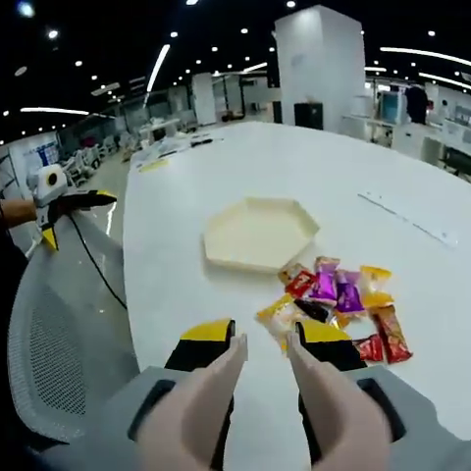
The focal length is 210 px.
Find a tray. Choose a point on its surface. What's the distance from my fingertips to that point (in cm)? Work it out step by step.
Where the fingertips would meet: pixel (280, 316), depth ≈ 12.8 cm
Tray: pixel (256, 235), depth ≈ 39.0 cm
Ahead = object depth − fingertip depth = 39.0 − 12.8 = 26.2 cm
Right of the fingertips ≈ -2.3 cm
Down from the fingertips ≈ -4.9 cm
Distance = √(ahead² + right² + down²) = √(26.2² + (-2.3)² + (-4.9)²) = 26.8 cm
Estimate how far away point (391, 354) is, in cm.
17.8
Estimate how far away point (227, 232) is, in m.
0.405
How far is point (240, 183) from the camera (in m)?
0.598
